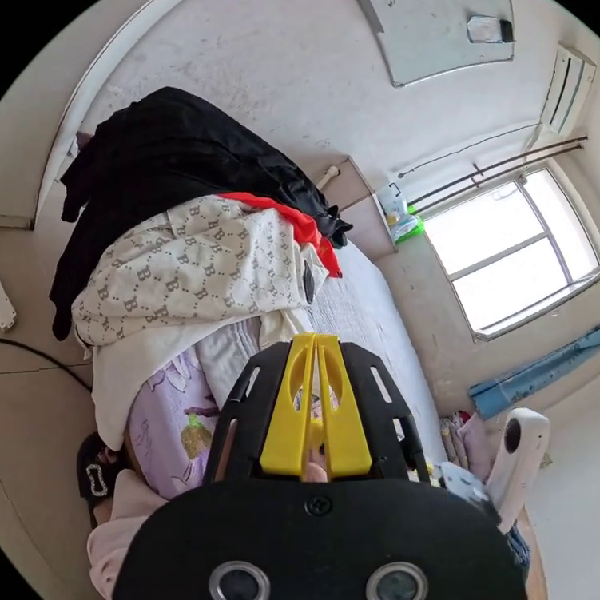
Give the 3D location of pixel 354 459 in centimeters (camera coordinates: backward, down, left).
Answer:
(-5.6, 4.8, -1.5)

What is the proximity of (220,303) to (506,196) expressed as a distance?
11.478 ft

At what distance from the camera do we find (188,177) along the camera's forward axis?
30.7 centimetres

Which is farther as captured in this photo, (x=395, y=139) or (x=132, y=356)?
(x=395, y=139)

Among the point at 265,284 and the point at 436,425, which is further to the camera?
the point at 436,425

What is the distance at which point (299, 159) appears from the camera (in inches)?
55.52

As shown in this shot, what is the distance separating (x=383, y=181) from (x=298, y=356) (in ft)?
7.127

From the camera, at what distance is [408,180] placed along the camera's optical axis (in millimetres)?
1853

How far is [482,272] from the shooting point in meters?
2.101

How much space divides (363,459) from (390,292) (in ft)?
7.950

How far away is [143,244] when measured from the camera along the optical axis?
243mm

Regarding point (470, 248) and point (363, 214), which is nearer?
point (363, 214)

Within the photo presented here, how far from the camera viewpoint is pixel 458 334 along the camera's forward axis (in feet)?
6.732

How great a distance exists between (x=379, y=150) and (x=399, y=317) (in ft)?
4.917

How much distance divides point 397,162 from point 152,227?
1970 millimetres

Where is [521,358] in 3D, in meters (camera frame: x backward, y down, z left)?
(-1.613, 0.549, -2.349)

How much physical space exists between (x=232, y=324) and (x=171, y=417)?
0.151 meters

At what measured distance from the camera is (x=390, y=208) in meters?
1.821

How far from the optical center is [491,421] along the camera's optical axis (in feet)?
5.377

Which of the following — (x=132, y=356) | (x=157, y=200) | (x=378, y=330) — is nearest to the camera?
(x=132, y=356)

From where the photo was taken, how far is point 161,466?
0.600ft

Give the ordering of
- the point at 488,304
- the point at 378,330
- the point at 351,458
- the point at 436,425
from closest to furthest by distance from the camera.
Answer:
the point at 351,458
the point at 378,330
the point at 436,425
the point at 488,304

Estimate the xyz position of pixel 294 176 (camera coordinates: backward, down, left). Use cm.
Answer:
(-52.7, -30.7, 2.0)
